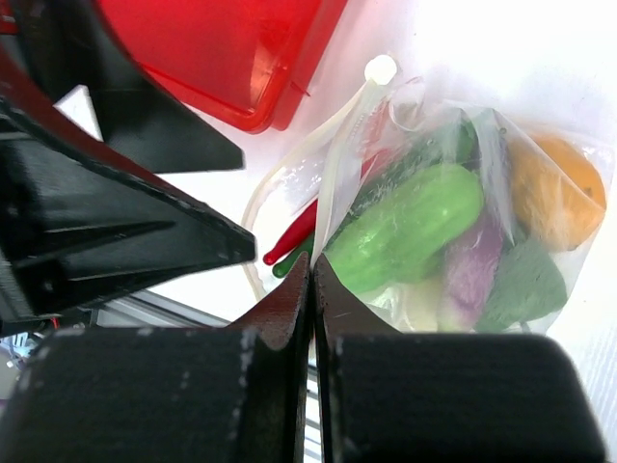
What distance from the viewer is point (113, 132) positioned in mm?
224

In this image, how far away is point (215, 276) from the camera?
0.440m

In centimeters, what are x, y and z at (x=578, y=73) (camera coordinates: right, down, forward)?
(23.2, -11.8, 32.4)

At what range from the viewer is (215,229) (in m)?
0.154

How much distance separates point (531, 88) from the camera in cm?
33.6

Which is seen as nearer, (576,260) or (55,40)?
(55,40)

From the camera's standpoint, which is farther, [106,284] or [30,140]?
[106,284]

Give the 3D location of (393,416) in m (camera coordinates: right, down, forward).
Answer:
(0.008, 0.017, 0.032)

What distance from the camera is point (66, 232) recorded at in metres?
0.137

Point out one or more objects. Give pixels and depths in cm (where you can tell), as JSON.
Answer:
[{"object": "zipper", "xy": [337, 159]}, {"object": "green bell pepper", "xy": [525, 285], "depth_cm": 32.4}, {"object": "yellow lemon", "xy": [554, 193], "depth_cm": 32.6}, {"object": "purple eggplant", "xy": [472, 265]}]

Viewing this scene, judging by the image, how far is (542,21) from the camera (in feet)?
1.101

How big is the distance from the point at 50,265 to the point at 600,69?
15.97 inches

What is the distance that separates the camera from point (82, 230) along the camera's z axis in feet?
0.457

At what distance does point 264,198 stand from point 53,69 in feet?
0.832

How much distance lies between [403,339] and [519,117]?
1.195 feet

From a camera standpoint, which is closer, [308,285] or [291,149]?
[308,285]

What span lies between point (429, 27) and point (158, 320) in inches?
17.14

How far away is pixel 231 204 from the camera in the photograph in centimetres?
43.4
